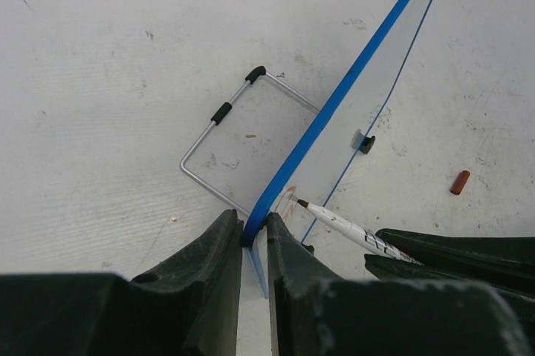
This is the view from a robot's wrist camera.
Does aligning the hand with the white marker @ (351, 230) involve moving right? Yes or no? yes
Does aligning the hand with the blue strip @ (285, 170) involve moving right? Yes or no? yes
